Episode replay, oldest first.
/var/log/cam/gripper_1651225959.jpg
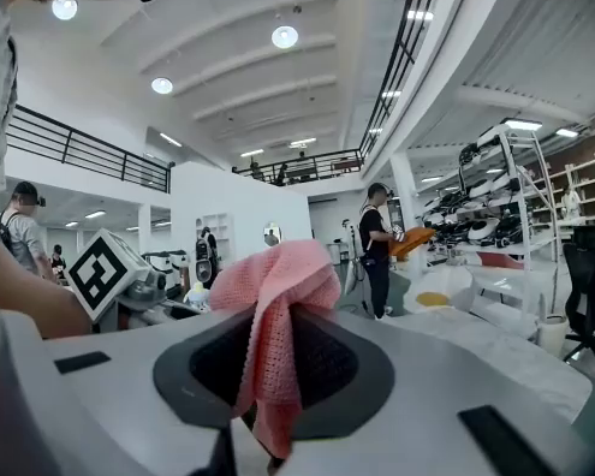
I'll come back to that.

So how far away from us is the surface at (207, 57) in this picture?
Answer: ~3.18 metres
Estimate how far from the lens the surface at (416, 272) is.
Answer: ~2.84 metres
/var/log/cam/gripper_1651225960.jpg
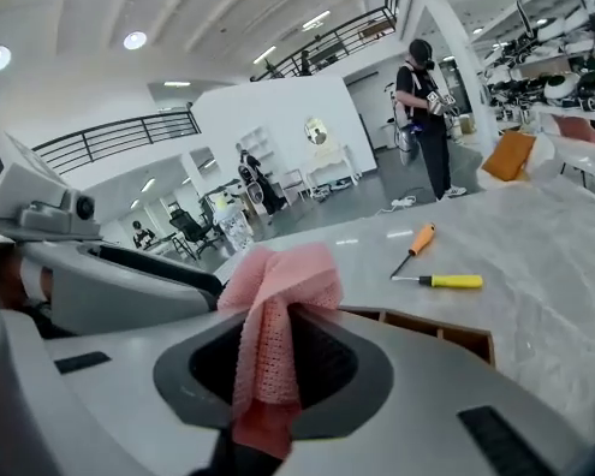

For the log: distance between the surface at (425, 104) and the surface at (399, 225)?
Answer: ~1.39 metres
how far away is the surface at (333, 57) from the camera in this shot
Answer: ~3.43 metres
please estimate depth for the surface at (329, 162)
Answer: ~3.46 metres
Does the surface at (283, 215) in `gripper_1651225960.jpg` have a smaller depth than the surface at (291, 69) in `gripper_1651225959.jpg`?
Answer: Yes
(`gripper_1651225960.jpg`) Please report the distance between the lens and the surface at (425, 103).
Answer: ~1.07 metres
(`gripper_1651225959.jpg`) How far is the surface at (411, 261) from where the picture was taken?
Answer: ~2.97 metres
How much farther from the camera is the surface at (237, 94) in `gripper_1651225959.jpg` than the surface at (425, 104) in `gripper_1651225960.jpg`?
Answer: 3.76 metres
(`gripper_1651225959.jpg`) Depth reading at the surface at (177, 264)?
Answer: ~3.95 metres
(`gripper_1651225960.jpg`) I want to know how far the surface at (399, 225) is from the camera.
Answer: ~0.46 metres
